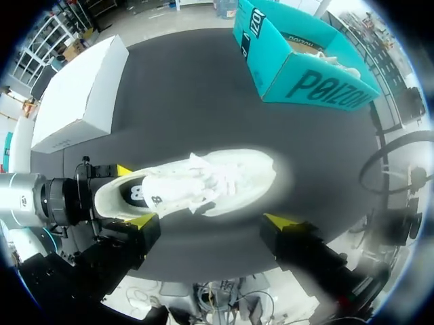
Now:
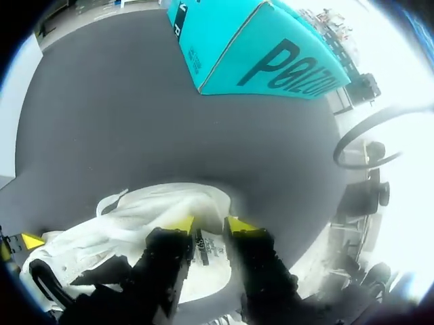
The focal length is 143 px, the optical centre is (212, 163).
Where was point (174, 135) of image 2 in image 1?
[245, 124]
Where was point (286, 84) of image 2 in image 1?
[321, 97]
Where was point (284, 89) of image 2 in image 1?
[321, 100]
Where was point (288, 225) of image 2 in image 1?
[315, 206]
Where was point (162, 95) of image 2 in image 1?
[238, 100]
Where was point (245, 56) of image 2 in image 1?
[287, 80]
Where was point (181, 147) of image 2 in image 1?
[249, 132]
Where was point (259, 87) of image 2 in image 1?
[301, 98]
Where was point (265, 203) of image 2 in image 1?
[298, 181]
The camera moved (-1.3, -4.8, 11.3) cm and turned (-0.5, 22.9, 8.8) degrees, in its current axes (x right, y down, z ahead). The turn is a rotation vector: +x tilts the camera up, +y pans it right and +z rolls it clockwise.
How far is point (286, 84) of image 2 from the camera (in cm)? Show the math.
In image 1: (321, 97)
Lens distortion: too large to triangulate
Depth by eye ≈ 20.7 cm
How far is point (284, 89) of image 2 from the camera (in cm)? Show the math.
In image 1: (321, 100)
Lens distortion: too large to triangulate
Depth by eye ≈ 22.8 cm
